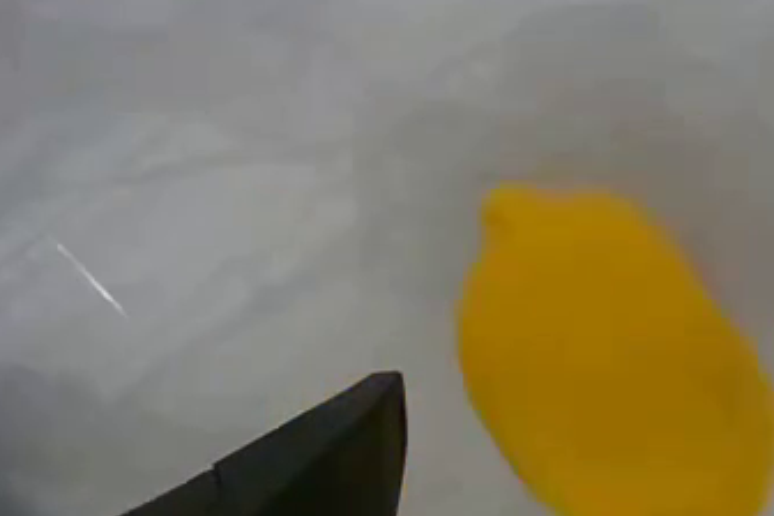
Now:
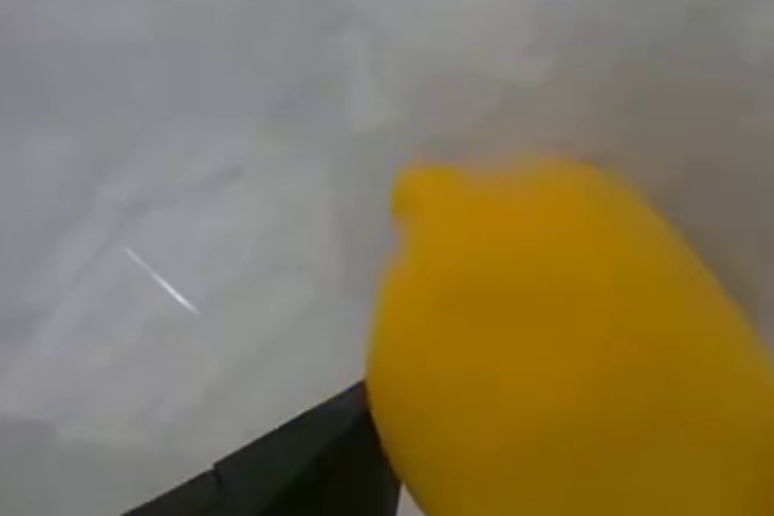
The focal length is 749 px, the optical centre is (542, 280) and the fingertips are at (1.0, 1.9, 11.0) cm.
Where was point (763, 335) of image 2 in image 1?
[742, 329]
